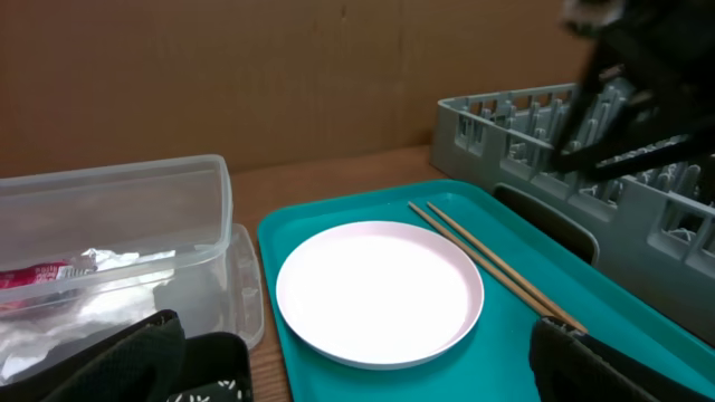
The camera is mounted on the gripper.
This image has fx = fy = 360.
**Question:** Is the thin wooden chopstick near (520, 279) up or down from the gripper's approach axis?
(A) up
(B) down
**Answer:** B

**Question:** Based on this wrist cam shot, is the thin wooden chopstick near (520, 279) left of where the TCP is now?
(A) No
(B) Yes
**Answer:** A

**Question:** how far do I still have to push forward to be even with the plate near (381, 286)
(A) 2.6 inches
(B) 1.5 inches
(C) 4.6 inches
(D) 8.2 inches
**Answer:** D

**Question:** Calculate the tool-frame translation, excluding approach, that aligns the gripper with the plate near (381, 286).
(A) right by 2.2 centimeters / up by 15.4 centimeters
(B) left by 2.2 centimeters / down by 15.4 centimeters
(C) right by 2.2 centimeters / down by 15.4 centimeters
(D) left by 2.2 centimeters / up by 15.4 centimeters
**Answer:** C

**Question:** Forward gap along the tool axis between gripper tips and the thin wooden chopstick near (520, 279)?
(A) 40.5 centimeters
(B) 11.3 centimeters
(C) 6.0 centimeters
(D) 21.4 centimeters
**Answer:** D

